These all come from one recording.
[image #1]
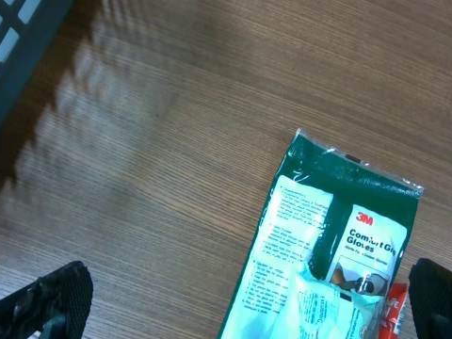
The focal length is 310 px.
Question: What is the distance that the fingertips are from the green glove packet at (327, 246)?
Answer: around 7.3 in

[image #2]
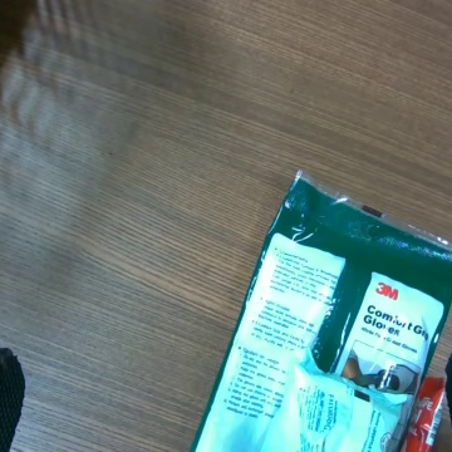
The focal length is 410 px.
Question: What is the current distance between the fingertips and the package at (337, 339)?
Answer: around 7.3 in

